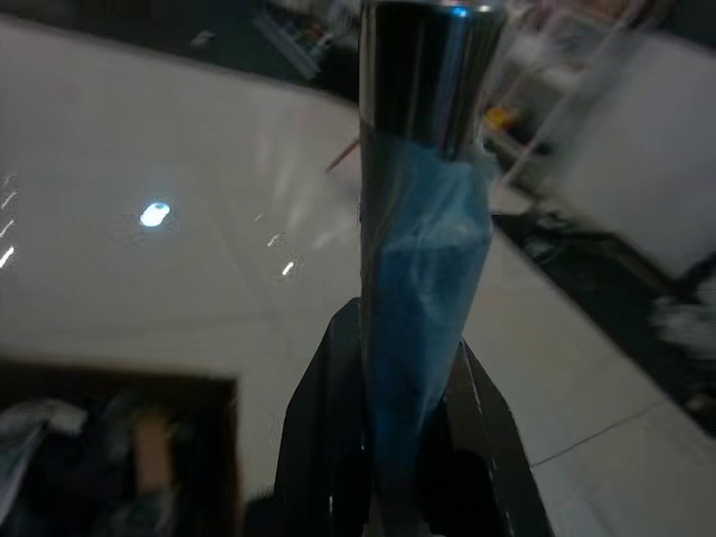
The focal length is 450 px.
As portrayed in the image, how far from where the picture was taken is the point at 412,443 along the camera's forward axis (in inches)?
2.60

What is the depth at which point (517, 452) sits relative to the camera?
66 mm

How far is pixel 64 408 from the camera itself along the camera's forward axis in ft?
1.940

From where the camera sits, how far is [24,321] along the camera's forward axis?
31.24 inches

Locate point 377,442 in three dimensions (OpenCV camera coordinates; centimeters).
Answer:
(0.2, 2.6, 6.6)

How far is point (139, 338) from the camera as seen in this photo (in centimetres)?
84.2

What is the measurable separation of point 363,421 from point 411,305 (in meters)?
0.020

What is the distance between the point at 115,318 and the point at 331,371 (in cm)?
91.8

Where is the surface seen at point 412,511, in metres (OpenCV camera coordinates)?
(0.008, 0.039, 0.071)

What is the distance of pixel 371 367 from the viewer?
6.2 centimetres

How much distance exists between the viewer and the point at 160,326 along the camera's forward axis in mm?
875

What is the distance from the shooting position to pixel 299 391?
0.246 feet

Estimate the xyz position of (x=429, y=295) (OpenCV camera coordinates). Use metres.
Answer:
(0.009, 0.004, 0.058)

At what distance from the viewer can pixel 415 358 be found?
0.060 m

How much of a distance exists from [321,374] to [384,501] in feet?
0.073
